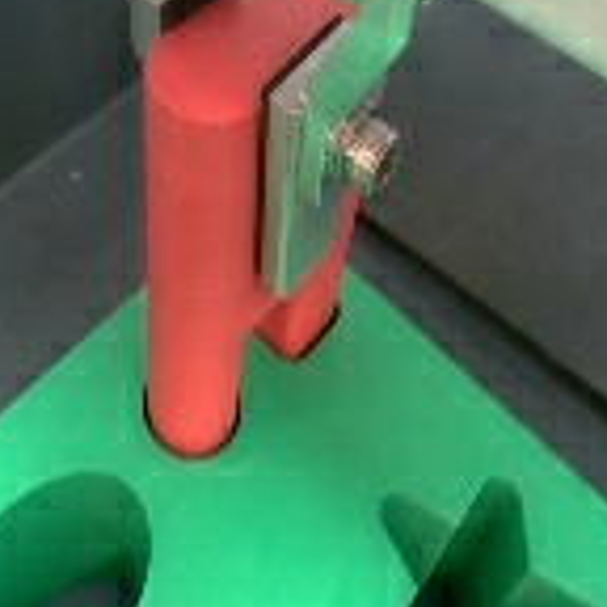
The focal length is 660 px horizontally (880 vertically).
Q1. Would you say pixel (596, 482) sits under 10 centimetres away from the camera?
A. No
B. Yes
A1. A. No

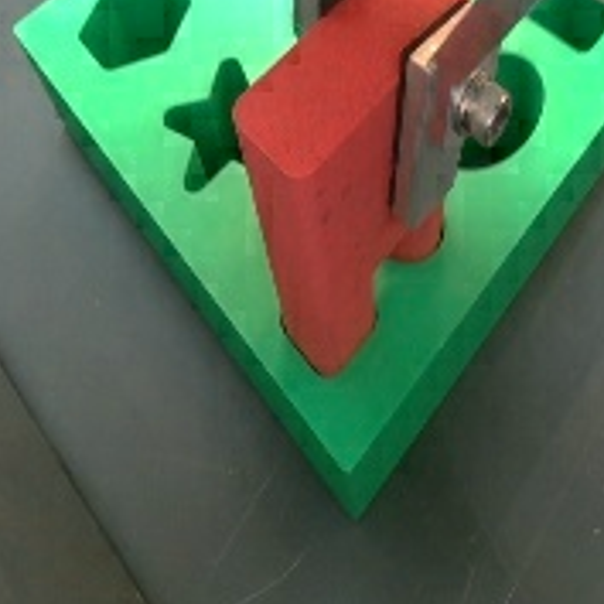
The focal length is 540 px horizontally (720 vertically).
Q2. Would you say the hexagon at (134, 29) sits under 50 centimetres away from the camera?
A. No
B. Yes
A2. B. Yes

